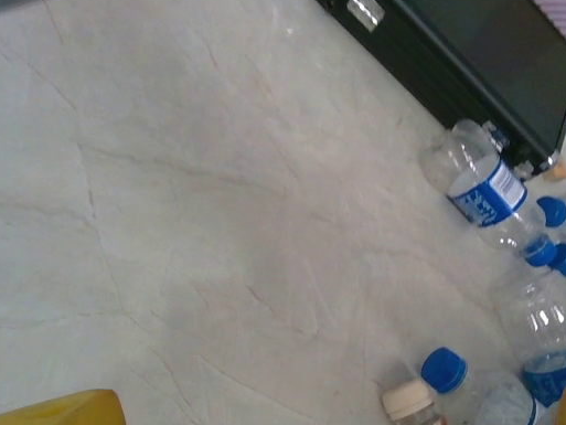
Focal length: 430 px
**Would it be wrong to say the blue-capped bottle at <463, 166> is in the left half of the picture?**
Yes.

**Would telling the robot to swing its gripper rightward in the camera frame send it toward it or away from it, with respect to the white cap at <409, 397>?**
Toward it.

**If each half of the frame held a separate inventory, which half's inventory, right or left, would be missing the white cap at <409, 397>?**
Left.

